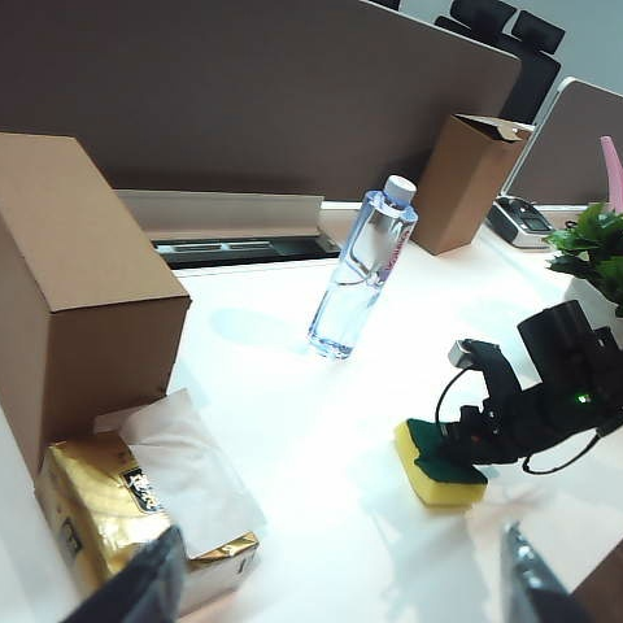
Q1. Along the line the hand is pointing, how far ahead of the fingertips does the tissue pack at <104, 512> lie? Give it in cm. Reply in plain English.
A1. Estimated 21.2 cm.

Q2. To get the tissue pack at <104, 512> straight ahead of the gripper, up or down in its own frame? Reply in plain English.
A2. Move the gripper down.

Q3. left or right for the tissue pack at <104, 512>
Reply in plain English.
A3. Looks like left.

